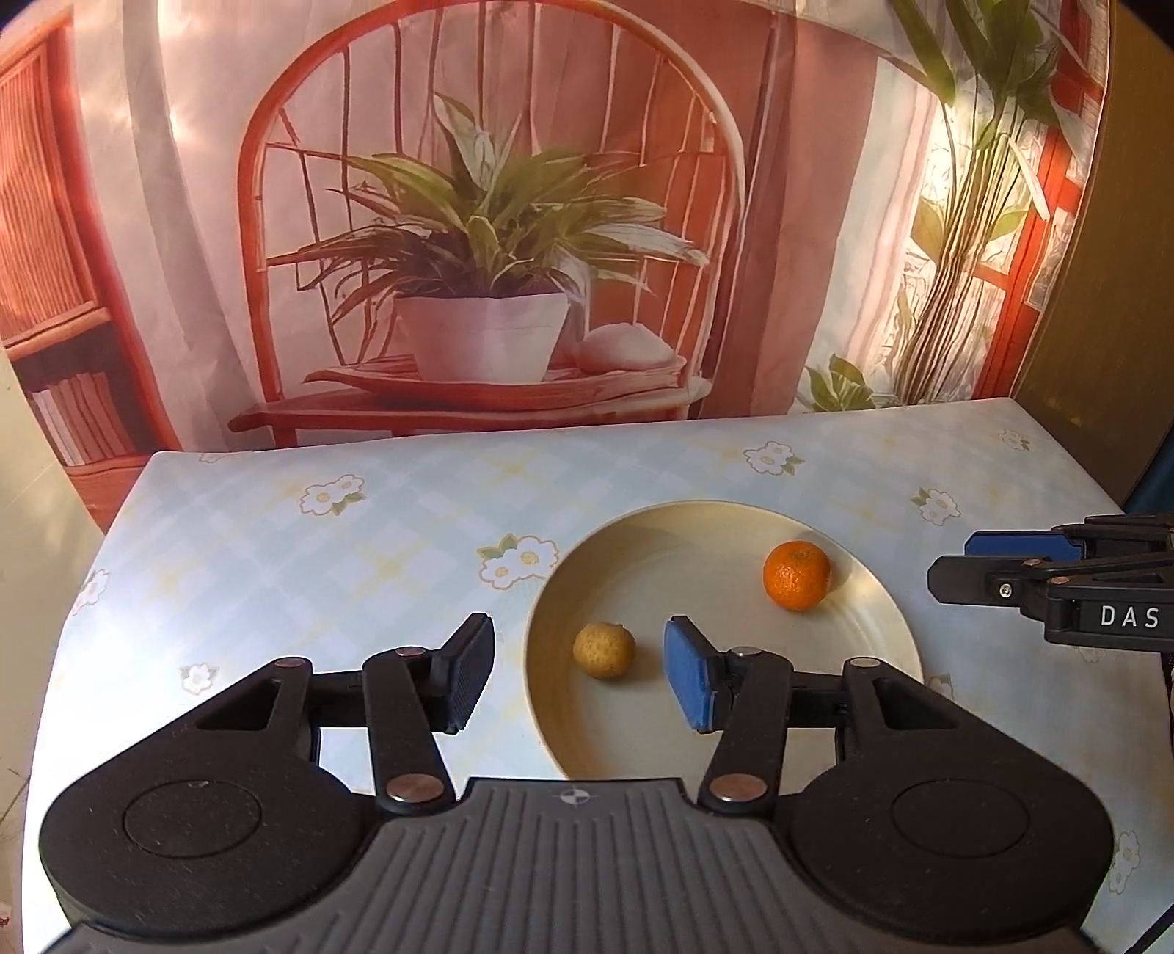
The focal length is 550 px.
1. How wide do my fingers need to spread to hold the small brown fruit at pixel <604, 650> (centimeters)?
2.8 centimeters
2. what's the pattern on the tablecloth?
It has white flowers with green leaves over a pale blue and white check.
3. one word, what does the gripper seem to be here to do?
Picking
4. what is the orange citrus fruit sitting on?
The orange fruit is sitting on a round cream plate.
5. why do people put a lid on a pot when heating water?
The lid keeps heat and steam in, so the water boils sooner.
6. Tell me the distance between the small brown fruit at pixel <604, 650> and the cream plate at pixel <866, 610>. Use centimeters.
14.9 centimeters
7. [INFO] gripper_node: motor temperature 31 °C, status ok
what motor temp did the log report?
31 °C
